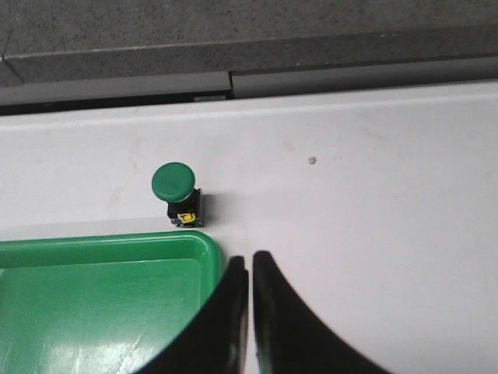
**Question:** Which direction and how far sideways to align the fingertips with the green button at pixel (x=173, y=181)?
**Answer:** 68 millimeters left.

**Question:** Going 100 millimeters along the direction the fingers point: short of the green button at pixel (x=173, y=181) still? (Y/N)
**Answer:** Y.

